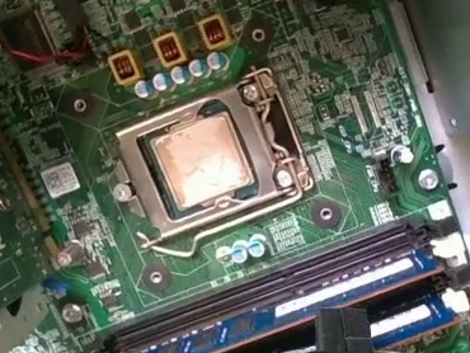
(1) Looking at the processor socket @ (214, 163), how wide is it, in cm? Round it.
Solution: Around 5 centimeters across.
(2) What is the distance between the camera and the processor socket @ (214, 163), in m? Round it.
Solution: Roughly 0.20 meters.
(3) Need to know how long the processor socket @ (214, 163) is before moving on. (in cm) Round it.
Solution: around 7 centimeters
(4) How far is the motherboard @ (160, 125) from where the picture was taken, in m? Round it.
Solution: Roughly 0.19 meters.
